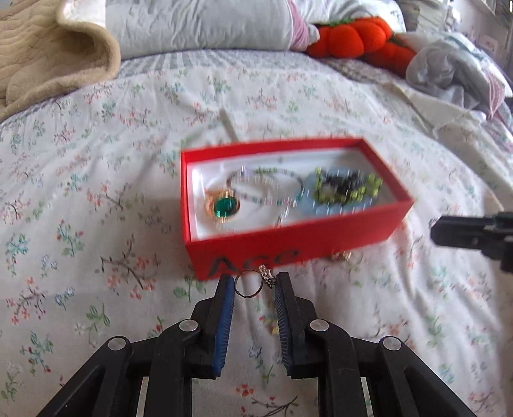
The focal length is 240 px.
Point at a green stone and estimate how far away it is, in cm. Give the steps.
Location: (225, 207)
Opposite edges: (214, 209), (237, 205)
Size in the image = √((237 - 214)² + (209 - 205)²) = 23 px
Physical size ≈ 1.6 cm
Distance = focal length × physical size / size in the image = 240 × 1.6 / 23 = 16.7 cm
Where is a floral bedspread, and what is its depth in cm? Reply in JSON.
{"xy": [96, 265], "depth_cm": 16.5}
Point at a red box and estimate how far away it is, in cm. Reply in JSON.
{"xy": [319, 236], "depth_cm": 16.3}
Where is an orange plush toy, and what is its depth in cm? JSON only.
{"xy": [367, 38], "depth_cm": 55.4}
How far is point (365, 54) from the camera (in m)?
0.627
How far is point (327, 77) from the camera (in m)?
0.437
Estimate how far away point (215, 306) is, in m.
0.084
